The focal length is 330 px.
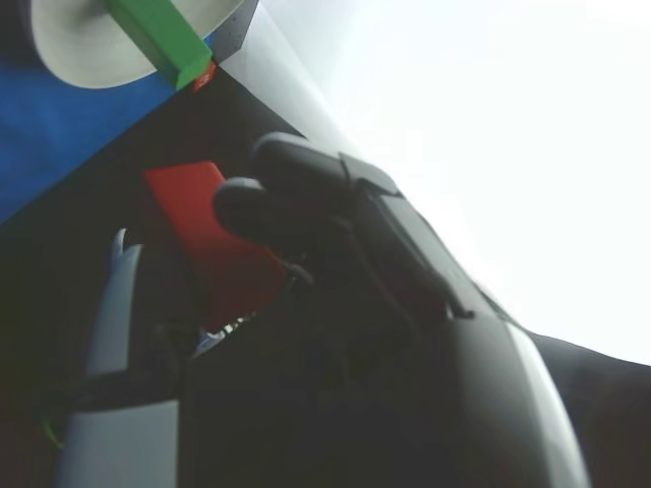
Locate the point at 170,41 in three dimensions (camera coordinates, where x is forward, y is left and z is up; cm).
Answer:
(21.6, 11.6, 14.3)

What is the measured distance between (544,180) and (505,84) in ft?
0.430

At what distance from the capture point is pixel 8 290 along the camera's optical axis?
33.4 cm

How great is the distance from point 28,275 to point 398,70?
0.452 m

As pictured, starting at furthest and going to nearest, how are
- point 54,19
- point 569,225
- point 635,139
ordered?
point 569,225, point 635,139, point 54,19

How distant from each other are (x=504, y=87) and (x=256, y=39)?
1.052ft

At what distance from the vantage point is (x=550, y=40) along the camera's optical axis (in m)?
0.278

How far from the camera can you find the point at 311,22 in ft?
1.227

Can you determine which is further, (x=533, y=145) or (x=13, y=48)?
(x=533, y=145)

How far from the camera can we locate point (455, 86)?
0.358m

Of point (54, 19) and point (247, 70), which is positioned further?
point (247, 70)

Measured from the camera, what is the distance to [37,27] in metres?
0.150

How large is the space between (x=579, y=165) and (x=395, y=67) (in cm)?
22.8

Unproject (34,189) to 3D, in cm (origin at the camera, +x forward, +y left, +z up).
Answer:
(34.0, 32.6, 7.3)

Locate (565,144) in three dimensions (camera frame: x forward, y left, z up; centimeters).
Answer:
(35.0, -22.8, 12.1)

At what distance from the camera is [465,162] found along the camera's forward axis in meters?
0.438

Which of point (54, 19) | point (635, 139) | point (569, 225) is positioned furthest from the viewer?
point (569, 225)

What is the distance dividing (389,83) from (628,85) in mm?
229

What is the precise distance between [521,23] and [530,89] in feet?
0.205

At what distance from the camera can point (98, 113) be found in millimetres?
319

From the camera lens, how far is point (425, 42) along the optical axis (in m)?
0.332

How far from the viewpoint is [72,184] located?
0.365 meters

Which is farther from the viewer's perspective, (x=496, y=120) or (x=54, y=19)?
(x=496, y=120)
